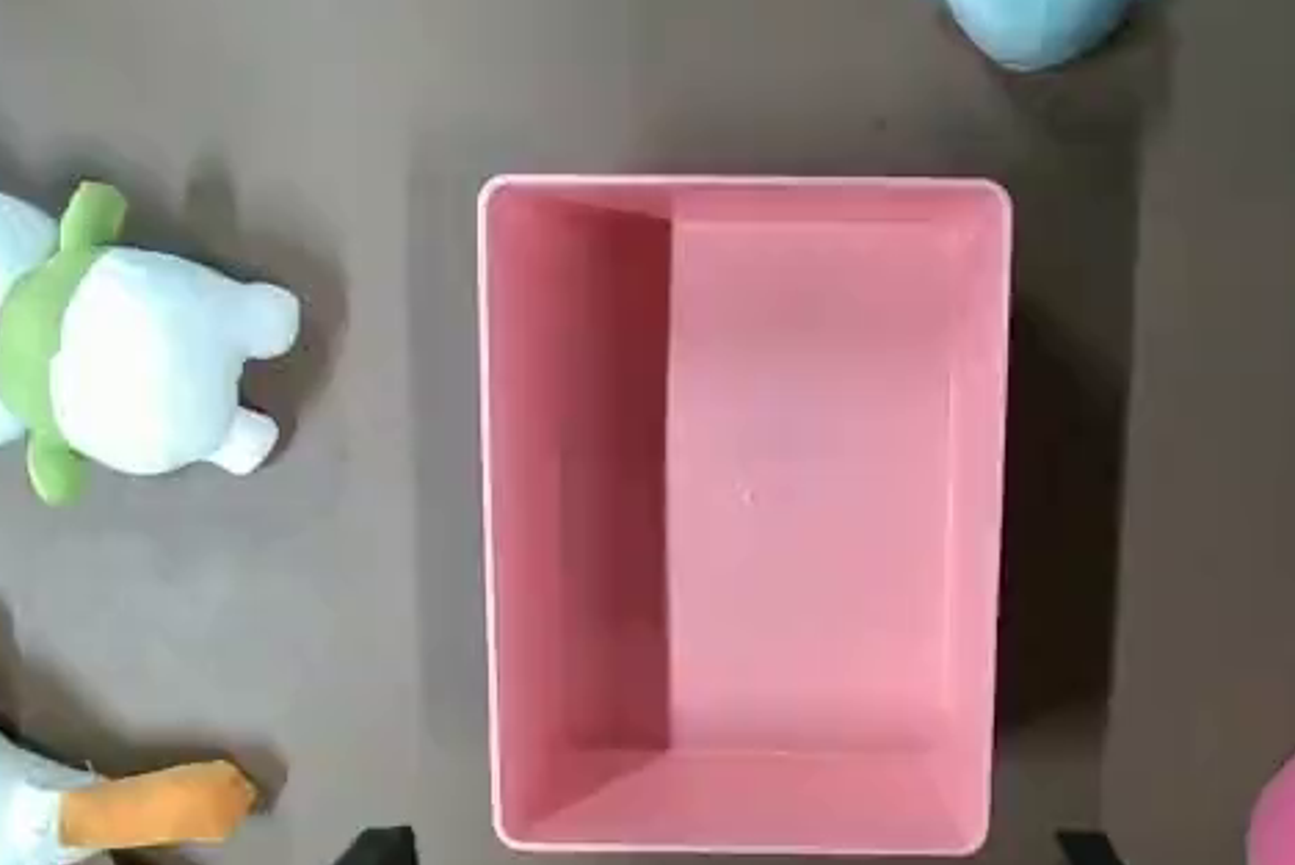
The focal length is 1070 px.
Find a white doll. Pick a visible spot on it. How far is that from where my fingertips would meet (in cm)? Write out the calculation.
Where the fingertips would meet: at (743, 841), depth ≈ 15.6 cm
White doll: at (70, 338), depth ≈ 50.0 cm
Ahead = object depth − fingertip depth = 50.0 − 15.6 = 34.4 cm
Right of the fingertips ≈ -33.7 cm
Down from the fingertips ≈ -11.5 cm
Straight-line distance = √(ahead² + right² + down²) = √(34.4² + (-33.7)² + (-11.5)²) = 49.5 cm
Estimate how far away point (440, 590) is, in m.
0.607
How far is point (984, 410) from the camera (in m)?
0.511
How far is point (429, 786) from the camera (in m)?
0.622
